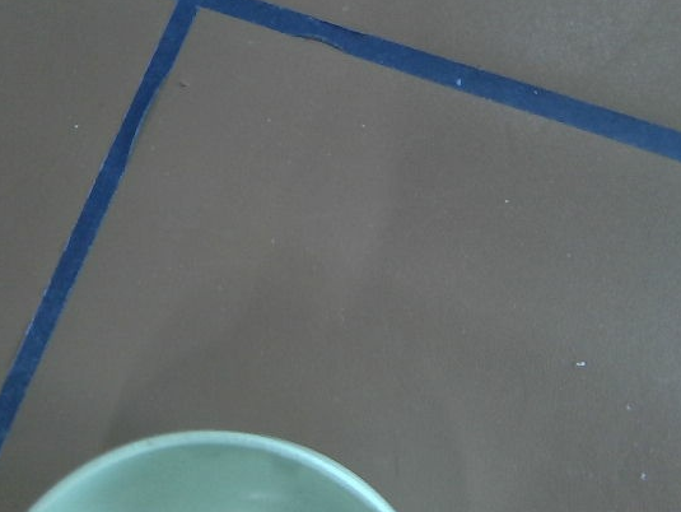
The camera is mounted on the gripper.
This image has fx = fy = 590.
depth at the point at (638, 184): 19.9 centimetres
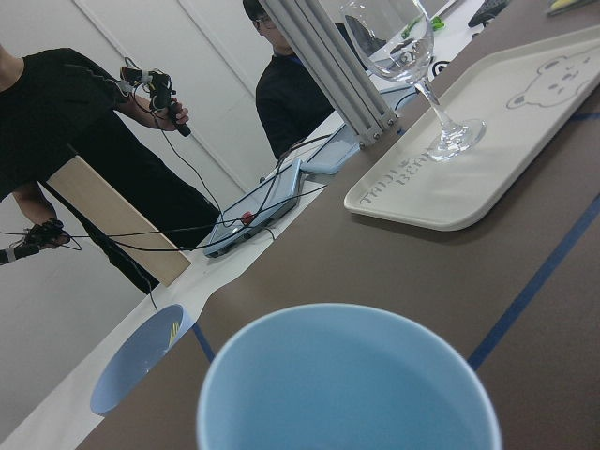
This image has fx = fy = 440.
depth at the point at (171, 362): 56.3 centimetres
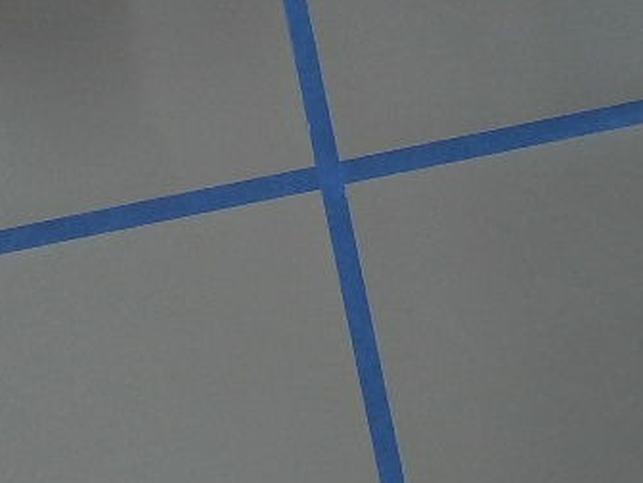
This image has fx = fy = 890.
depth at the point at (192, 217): 37.2 centimetres
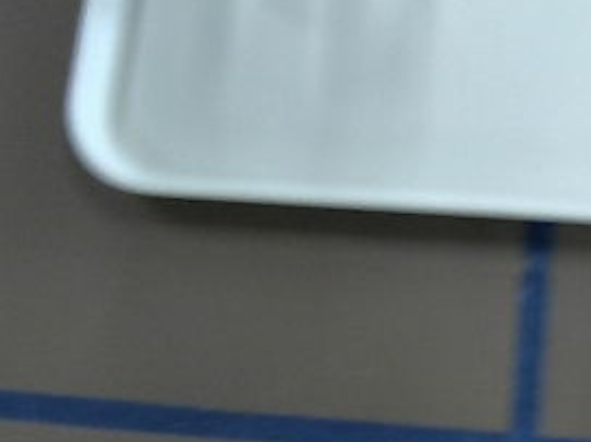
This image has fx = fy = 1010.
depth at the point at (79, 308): 36.2 centimetres
